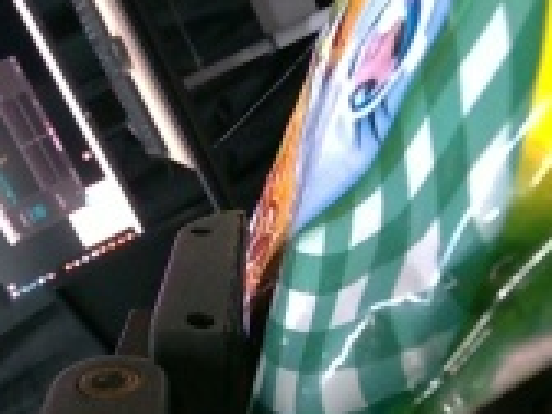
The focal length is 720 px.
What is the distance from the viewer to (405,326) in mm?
68

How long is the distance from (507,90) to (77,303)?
190.9 cm

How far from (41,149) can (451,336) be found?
5.838ft

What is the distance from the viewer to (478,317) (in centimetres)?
6.3

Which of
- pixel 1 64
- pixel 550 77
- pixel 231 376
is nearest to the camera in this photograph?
pixel 550 77

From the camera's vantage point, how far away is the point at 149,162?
202.4 cm

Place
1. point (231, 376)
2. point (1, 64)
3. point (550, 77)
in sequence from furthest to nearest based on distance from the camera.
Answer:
1. point (1, 64)
2. point (231, 376)
3. point (550, 77)

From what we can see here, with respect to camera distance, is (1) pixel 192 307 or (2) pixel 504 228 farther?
(1) pixel 192 307

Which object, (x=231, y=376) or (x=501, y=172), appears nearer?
(x=501, y=172)

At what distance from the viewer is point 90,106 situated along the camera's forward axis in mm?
1762

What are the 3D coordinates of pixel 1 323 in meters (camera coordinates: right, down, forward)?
(-0.879, 0.375, 2.264)

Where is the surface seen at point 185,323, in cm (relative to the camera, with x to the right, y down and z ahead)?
(-1.1, 1.4, 8.7)

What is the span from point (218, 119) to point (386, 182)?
201.5 cm

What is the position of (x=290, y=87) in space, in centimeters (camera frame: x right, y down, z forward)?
(4.1, -32.9, 202.9)

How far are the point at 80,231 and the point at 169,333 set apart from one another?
1.757 m

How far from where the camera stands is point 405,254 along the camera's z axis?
69 millimetres

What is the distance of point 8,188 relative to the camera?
5.726 feet

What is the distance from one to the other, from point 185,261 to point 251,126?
1937 mm

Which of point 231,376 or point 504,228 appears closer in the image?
point 504,228

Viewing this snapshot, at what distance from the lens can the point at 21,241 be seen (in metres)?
1.767

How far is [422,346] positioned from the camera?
67 mm

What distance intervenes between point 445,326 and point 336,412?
0.053ft

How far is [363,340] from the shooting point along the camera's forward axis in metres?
0.071
